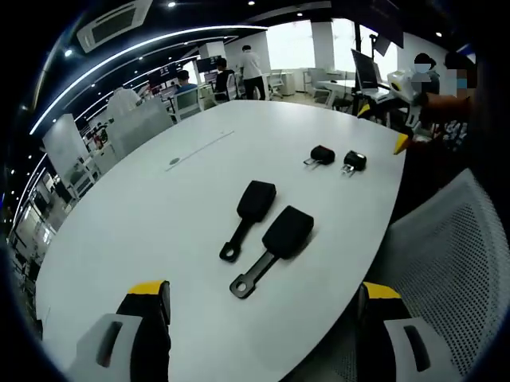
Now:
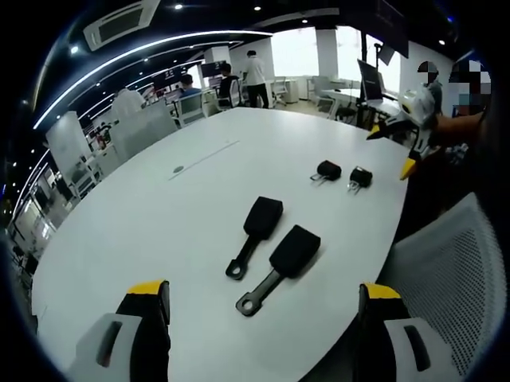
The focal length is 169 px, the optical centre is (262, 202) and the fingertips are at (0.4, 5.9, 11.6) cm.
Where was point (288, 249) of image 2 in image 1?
[282, 230]
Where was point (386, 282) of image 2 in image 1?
[384, 264]
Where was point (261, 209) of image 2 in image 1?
[254, 192]
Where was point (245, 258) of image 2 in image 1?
[238, 240]
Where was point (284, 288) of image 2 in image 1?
[278, 269]
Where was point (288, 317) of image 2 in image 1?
[283, 298]
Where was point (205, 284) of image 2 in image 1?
[198, 269]
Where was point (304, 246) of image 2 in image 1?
[297, 226]
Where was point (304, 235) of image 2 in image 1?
[296, 215]
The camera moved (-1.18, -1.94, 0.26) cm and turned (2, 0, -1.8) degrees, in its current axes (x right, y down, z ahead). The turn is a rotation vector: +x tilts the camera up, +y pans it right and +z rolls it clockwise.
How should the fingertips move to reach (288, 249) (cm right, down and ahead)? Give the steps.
Same point in image 1: (282, 230)
Lens distortion: too large to triangulate
Depth ≈ 23.1 cm
Right of the camera ≈ 3.8 cm
Down from the camera ≈ 6.7 cm
Offset = (right, down, depth) - fingertips = (3.8, 6.7, 23.1) - (0.4, 5.9, 11.6) = (3.4, 0.8, 11.5) cm
Would the fingertips close on that exact spot? no
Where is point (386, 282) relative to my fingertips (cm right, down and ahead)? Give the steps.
Same point in image 1: (384, 264)
Lens distortion: too large to triangulate
Depth ≈ 19.1 cm
Right of the camera ≈ 19.6 cm
Down from the camera ≈ 12.6 cm
Offset = (right, down, depth) - fingertips = (19.6, 12.6, 19.1) - (0.4, 5.9, 11.6) = (19.2, 6.7, 7.5) cm
Would the fingertips close on that exact spot? no
